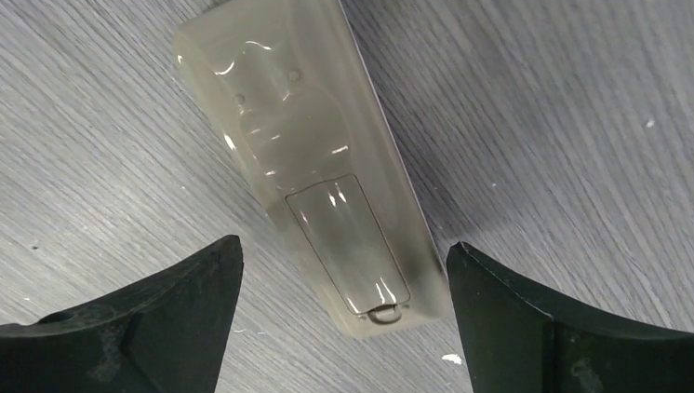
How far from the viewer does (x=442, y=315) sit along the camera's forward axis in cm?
15.3

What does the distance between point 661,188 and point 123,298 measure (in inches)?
6.84

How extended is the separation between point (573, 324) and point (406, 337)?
5.17 inches

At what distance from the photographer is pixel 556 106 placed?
0.426ft

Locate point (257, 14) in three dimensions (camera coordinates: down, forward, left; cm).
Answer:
(-4.6, 10.2, 2.3)

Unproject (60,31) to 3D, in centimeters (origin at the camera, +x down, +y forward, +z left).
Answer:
(-5.2, 12.6, 8.9)

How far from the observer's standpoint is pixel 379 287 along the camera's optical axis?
5.66 inches

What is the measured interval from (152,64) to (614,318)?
0.466 ft

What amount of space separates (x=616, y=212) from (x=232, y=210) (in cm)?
14.7

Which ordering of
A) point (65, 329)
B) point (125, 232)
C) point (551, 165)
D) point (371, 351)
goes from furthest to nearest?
point (371, 351) > point (125, 232) > point (551, 165) > point (65, 329)

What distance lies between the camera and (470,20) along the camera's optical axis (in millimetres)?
118

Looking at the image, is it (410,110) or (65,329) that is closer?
(65,329)

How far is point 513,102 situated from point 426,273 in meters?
0.065

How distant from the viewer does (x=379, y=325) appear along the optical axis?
0.155 metres

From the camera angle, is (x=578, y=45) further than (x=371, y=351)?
No

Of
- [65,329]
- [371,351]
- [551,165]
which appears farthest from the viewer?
[371,351]

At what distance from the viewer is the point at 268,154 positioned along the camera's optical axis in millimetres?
120

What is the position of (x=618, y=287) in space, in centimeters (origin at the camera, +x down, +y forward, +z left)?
(3.9, 16.8, -11.5)

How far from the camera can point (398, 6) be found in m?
0.117

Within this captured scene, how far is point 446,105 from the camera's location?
0.132 metres

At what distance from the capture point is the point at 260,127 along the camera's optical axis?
116 millimetres

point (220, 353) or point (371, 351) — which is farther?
point (371, 351)

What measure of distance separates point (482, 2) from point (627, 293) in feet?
0.453
